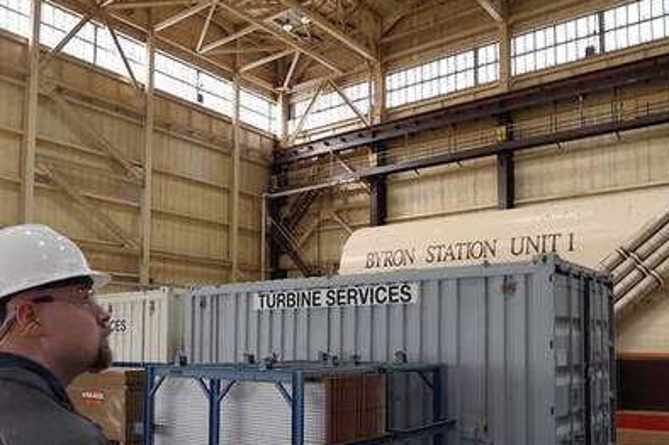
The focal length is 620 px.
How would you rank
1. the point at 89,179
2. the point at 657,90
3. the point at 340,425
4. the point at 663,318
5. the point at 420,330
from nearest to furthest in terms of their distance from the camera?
the point at 340,425, the point at 420,330, the point at 663,318, the point at 657,90, the point at 89,179

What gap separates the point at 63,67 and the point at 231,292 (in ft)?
50.4

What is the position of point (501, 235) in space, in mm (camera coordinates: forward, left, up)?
(13948, -3761, -332)

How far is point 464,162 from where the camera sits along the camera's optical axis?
2223 cm

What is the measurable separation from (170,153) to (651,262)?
60.2 ft

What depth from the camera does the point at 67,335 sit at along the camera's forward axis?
5.85 feet

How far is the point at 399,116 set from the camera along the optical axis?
25.0 metres

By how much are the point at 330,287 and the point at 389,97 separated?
17.6m

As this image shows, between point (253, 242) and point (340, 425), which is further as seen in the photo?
point (253, 242)

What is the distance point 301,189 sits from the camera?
26204 mm

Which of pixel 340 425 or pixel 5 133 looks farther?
pixel 5 133

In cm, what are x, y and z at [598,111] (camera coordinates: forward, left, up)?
(1940, -806, 329)

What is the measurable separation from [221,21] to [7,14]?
789 centimetres

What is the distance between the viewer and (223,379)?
6100 mm

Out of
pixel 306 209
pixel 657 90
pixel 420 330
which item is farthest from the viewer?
pixel 306 209

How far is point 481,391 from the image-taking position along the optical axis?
24.4 feet

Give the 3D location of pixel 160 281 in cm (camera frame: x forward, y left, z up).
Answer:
(2349, 650, -229)

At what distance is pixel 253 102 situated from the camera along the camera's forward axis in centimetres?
2848

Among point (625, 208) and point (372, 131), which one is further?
point (372, 131)

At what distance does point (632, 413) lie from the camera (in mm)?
10840

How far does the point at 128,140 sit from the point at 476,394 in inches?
754

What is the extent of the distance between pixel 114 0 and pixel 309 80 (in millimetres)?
8626

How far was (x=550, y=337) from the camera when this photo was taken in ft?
23.1
